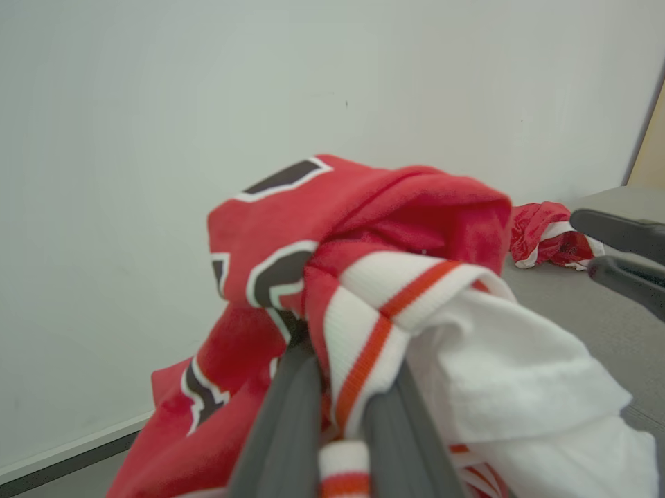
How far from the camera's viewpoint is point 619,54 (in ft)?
3.445

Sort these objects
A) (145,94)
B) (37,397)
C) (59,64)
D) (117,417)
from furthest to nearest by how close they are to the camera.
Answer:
(117,417) → (37,397) → (145,94) → (59,64)

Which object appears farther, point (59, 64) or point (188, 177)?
point (188, 177)

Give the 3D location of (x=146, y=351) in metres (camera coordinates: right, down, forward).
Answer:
(-0.336, 0.186, 0.599)

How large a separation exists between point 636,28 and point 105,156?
1523 millimetres

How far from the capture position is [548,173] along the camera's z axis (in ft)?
3.565

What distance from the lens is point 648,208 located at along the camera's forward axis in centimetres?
78.4

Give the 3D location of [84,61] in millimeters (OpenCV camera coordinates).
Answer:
(-309, -235, 418)

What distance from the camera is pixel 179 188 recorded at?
0.531 meters

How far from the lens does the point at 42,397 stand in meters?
0.528

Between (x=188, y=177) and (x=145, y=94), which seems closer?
(x=145, y=94)

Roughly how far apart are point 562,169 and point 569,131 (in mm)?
122

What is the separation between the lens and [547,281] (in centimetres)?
53.2

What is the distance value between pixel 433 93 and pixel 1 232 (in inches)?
30.52

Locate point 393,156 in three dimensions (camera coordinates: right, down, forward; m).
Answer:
(0.131, -0.197, 0.733)

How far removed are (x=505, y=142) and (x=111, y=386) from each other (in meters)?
1.063

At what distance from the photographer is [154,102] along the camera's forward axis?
0.473m

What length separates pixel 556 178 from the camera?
3.704 feet

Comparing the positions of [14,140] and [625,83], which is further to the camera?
[625,83]

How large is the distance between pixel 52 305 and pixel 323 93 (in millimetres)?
549

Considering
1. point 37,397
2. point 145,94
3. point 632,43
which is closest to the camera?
point 145,94

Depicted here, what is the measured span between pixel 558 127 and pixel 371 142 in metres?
0.705

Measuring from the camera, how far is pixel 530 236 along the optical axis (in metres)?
0.549
